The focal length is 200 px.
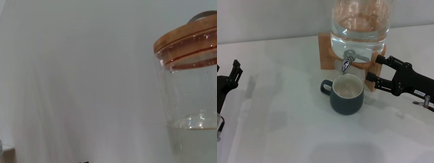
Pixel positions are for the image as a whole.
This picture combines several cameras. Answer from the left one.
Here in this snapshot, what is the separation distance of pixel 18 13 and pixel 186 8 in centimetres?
98.7

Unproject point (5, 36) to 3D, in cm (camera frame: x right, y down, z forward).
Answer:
(-66.3, -28.7, 130.7)

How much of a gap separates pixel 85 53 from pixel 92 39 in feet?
0.180

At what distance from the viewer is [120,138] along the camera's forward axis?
0.580 meters

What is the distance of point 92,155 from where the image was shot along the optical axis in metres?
0.691

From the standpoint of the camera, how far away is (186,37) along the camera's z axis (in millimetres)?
253

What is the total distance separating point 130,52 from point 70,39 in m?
0.300

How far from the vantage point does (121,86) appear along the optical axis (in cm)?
56.4

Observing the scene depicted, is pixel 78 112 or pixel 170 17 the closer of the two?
pixel 170 17

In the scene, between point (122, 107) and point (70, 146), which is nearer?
point (122, 107)

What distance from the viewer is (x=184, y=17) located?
0.411 meters

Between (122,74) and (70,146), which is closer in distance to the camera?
(122,74)

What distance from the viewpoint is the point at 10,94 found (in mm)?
1310

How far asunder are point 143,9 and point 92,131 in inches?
16.21

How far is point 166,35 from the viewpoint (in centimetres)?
27.2

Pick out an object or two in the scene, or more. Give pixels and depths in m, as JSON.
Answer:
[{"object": "wooden lid", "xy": [186, 35], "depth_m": 0.252}]

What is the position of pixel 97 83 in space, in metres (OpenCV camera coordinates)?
(-0.042, 0.004, 0.643)

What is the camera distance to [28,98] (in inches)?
43.15
